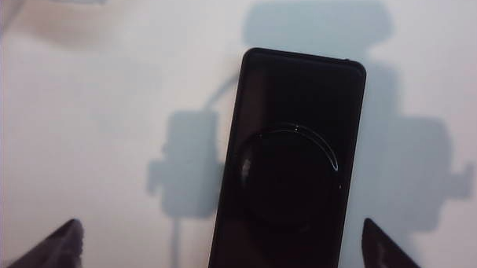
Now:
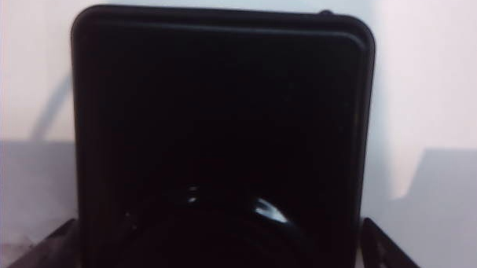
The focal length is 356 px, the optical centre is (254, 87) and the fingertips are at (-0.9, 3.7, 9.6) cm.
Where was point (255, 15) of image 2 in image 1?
[318, 54]
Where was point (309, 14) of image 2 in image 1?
[340, 59]
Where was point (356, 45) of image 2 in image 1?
[358, 74]
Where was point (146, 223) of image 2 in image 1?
[263, 135]
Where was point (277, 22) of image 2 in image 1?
[326, 58]
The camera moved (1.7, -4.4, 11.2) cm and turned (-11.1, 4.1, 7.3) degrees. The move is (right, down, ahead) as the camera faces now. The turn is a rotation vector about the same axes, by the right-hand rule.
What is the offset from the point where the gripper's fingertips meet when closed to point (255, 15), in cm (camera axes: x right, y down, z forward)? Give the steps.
Same point in image 1: (318, 54)
Lens distortion: small
Without the rotation = (318, 54) rotated by (11.1, -4.1, -7.3) degrees = (285, -24)
Shift in y = -24 - 15 = -39 px
Pixels from centre = -24 - 87 = -111 px
Depth = (focal length × move down - pixels from centre × move ahead) / shift = (356 × (-4.4) - (-111) × 11.2) / (-39) = (-1566.4 - (-1243.2)) / (-39) = -323.2 / (-39) = 8.3 cm
Right of the camera = (x - centre x) × depth / focal length = (255 - 254) × 8.3 / 356 = 0.0 cm
Down from the camera = (y - centre y) × depth / focal length = (15 - 87) × 8.3 / 356 = -1.7 cm
Offset = (right, down, depth) - fingertips = (0.0, -1.7, 8.3) - (-0.9, 3.7, 9.6) = (0.9, -5.4, -1.3) cm
Would the fingertips close on that exact spot? no
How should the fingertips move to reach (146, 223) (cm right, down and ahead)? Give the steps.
Same point in image 1: (263, 135)
Lens distortion: small
Without the rotation = (263, 135) rotated by (11.1, -4.1, -7.3) degrees = (239, 66)
Shift in y = 66 - 223 = -157 px
Pixels from centre = 66 - 87 = -21 px
Depth = (focal length × move down - pixels from centre × move ahead) / shift = (356 × (-4.4) - (-21) × 11.2) / (-157) = (-1566.4 - (-235.2)) / (-157) = -1331.2 / (-157) = 8.5 cm
Right of the camera = (x - centre x) × depth / focal length = (146 - 254) × 8.5 / 356 = -2.6 cm
Down from the camera = (y - centre y) × depth / focal length = (223 - 87) × 8.5 / 356 = 3.2 cm
Offset = (right, down, depth) - fingertips = (-2.6, 3.2, 8.5) - (-0.9, 3.7, 9.6) = (-1.7, -0.5, -1.1) cm
Would the fingertips close on that exact spot? yes
